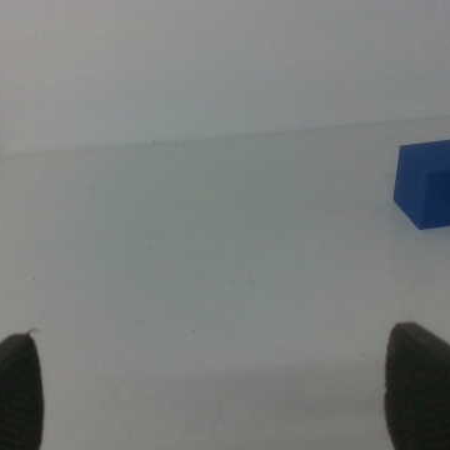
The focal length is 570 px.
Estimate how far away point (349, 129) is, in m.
0.607
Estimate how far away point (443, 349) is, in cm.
10.1
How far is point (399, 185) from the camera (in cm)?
45.6
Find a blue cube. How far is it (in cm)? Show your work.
Location: (443, 169)
Endpoints: (438, 142), (448, 225)
Apparent size = √((448 − 438)² + (225 − 142)²) = 84 px
Real size ≈ 6.6 cm
Depth = focal length × real size / apparent size = 570 × 6.6 / 84 = 44.8 cm
